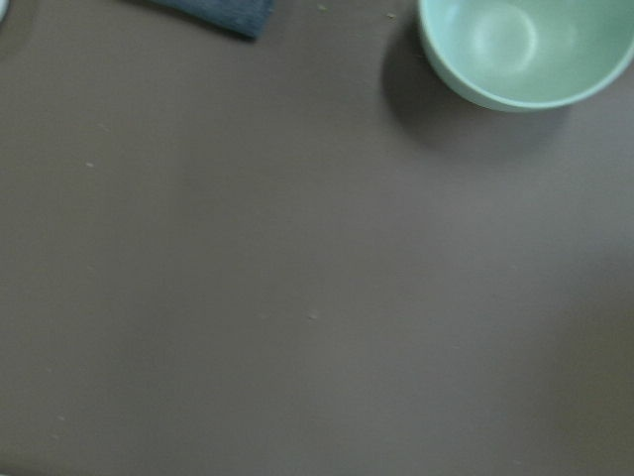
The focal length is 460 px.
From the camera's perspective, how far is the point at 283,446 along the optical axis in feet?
1.02

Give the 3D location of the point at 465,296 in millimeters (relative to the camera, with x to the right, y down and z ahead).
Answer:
(101, 41, 315)

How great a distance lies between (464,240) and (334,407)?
5.70 inches

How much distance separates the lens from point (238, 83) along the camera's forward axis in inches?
12.69

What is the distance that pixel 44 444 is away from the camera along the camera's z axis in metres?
0.31

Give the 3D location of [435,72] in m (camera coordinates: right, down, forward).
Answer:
(0.082, -0.115, 0.323)

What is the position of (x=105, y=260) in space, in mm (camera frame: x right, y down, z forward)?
(-147, 16, 316)

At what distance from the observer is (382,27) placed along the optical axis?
0.32m

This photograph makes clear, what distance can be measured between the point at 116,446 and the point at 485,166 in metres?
0.32

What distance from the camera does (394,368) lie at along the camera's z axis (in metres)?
0.31

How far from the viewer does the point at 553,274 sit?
31.6 cm

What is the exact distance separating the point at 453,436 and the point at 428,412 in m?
0.02

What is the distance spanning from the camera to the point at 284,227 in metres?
0.32

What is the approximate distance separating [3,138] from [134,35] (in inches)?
4.59

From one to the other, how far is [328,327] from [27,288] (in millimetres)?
209

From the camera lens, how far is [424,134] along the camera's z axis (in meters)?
0.32

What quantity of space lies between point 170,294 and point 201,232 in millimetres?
47

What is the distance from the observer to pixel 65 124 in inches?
12.62
